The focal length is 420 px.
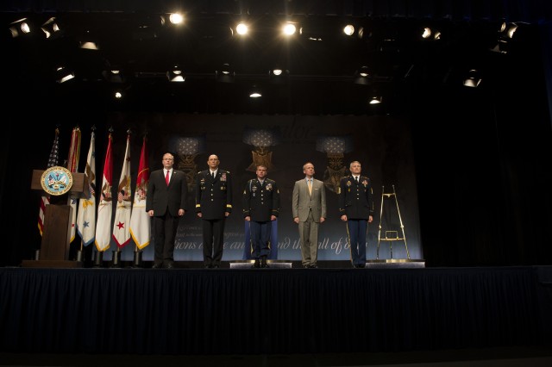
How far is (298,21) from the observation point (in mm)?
5957

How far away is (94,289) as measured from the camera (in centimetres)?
381

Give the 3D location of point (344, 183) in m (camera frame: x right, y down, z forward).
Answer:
(0.90, -0.01, 5.57)

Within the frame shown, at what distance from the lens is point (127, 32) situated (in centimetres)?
628

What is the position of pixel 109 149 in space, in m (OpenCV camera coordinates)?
(-2.92, -0.60, 7.45)

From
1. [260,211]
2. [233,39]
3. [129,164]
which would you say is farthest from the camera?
[129,164]

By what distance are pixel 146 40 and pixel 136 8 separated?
1563mm

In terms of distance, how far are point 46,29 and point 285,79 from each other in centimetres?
365

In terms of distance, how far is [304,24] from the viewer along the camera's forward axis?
20.0 ft

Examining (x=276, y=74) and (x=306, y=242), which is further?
(x=276, y=74)

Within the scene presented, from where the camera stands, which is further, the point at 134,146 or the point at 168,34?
the point at 134,146

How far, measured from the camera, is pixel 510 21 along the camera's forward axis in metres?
4.96

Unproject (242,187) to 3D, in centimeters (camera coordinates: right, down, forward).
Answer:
(-66, 8, 848)

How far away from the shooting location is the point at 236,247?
27.1ft

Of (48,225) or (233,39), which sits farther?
(233,39)

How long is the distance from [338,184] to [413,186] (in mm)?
1559

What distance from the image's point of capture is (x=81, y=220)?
274 inches

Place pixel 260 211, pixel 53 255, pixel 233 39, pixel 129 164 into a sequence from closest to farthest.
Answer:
1. pixel 53 255
2. pixel 260 211
3. pixel 233 39
4. pixel 129 164

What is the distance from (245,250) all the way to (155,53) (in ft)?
11.7

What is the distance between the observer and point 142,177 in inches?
291

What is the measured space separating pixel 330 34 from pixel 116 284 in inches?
179

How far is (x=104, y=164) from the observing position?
7.39 metres

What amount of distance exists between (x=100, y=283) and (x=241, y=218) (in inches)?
184
